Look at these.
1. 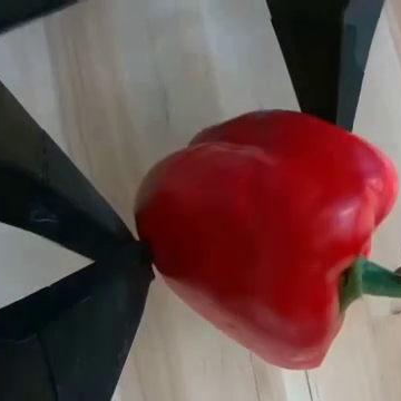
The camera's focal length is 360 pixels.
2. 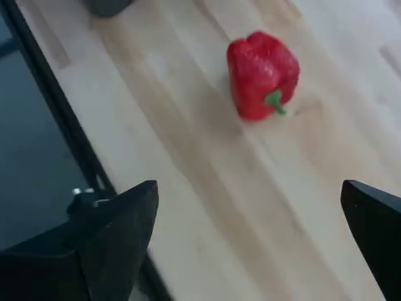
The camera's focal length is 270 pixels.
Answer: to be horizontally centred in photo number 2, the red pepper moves left.
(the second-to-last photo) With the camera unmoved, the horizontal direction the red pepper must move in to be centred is left.
